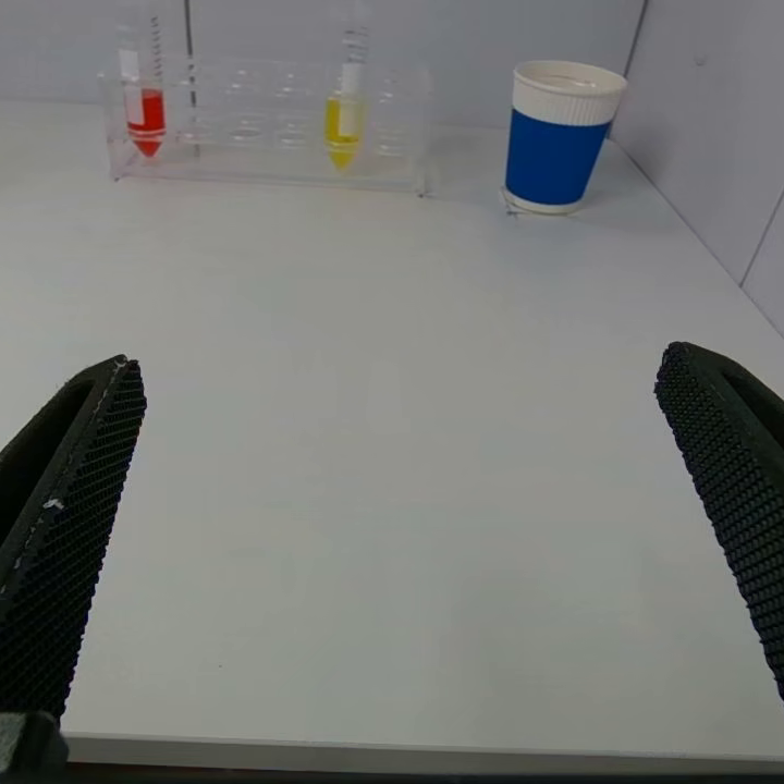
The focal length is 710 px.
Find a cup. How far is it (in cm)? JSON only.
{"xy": [565, 99], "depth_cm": 46.1}
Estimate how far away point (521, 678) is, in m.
0.229
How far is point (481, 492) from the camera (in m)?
0.294
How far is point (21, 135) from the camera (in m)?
0.592
